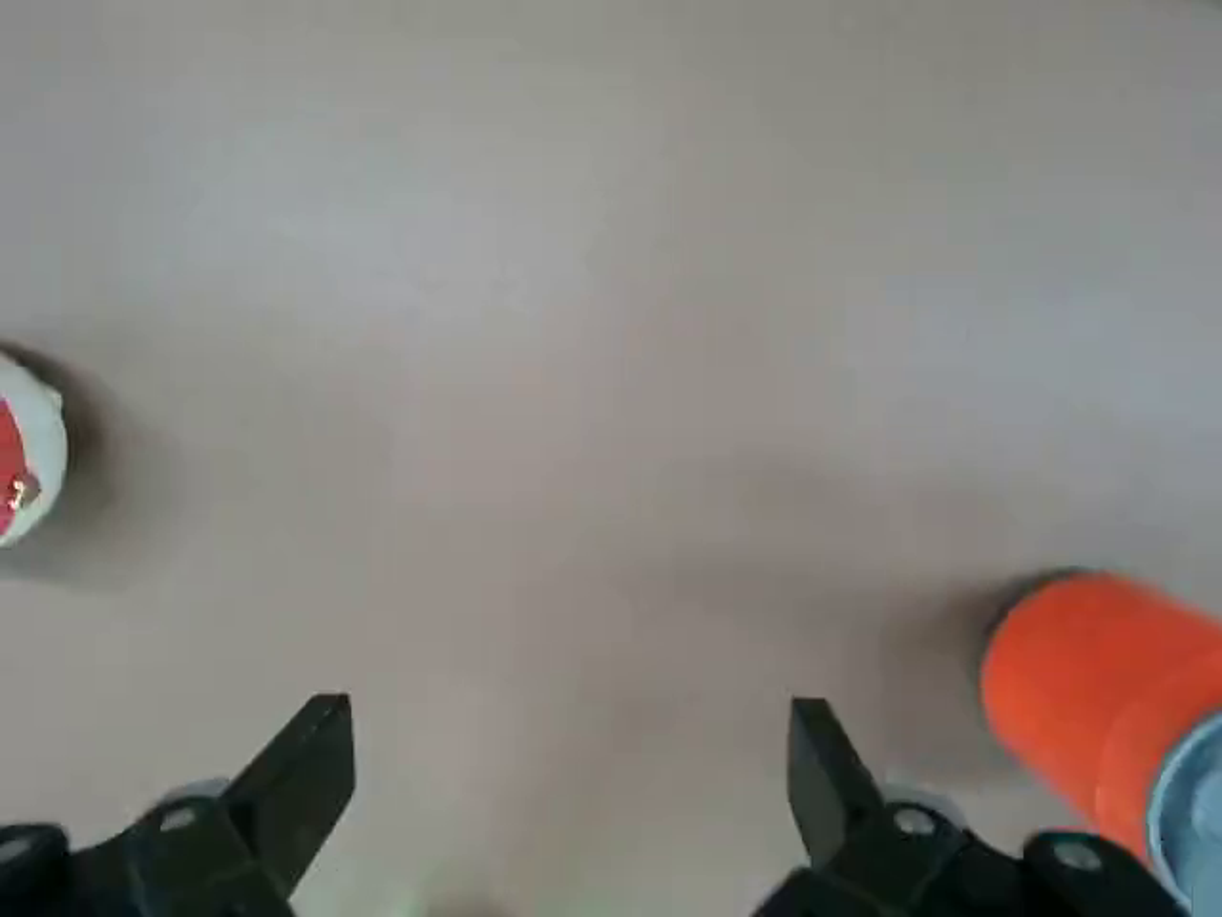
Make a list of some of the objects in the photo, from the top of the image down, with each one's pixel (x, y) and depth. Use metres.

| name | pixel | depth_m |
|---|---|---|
| red and white object | [33, 432] | 0.552 |
| orange cylindrical container | [1096, 682] | 0.505 |

